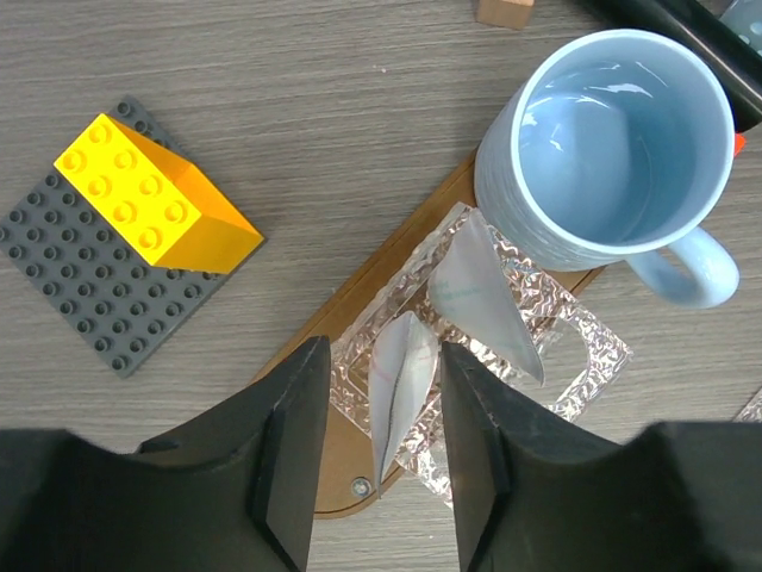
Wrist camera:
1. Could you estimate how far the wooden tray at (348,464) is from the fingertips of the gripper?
17.1 cm from the fingertips.
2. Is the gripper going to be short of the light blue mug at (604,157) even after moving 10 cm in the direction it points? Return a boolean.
true
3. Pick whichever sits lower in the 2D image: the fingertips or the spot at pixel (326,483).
The spot at pixel (326,483) is lower in the 2D image.
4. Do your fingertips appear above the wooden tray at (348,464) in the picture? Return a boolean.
True.
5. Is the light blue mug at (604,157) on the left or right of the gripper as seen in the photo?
I'm going with right.
